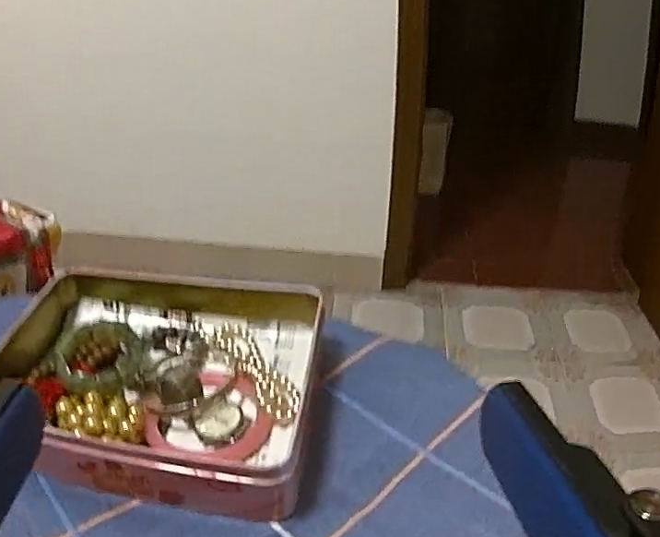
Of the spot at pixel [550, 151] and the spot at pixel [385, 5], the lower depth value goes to the spot at pixel [385, 5].
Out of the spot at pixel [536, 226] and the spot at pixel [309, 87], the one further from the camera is the spot at pixel [536, 226].
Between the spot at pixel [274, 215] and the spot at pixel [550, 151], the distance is 6 ft.
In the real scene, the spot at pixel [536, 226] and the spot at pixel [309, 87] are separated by 3 ft, point to point.
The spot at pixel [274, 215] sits 5 ft from the camera.
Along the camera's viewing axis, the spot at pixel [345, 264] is 5 ft out.
